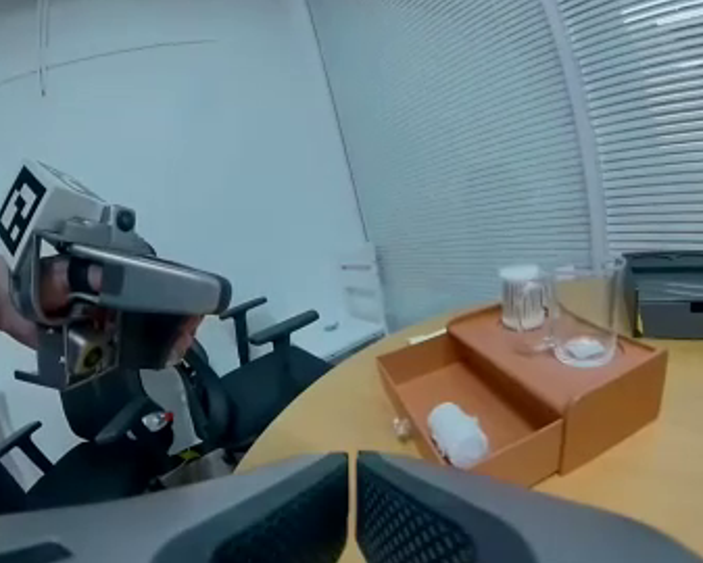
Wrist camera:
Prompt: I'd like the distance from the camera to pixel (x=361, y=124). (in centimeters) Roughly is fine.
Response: Its depth is about 141 cm.

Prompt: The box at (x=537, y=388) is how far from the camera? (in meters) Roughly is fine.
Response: About 0.25 m from the camera.

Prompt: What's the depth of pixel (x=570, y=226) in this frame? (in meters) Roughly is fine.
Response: Its depth is about 0.77 m.

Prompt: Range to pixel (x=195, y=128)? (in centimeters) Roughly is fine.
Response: The depth is 141 cm.

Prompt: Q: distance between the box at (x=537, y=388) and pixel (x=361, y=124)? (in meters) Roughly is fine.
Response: They're about 1.44 m apart.

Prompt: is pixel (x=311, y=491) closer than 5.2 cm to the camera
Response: Nope.

